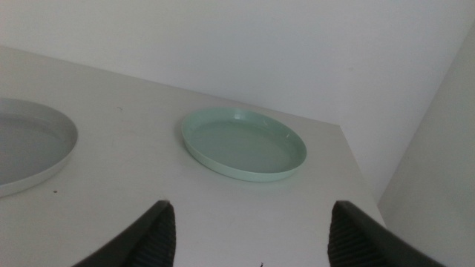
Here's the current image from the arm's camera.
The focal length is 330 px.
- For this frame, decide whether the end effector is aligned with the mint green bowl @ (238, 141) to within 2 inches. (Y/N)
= N
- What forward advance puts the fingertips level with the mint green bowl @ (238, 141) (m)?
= 0.379
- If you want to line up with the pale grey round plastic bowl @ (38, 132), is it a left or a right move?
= left
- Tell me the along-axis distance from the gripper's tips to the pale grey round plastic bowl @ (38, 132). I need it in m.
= 0.290
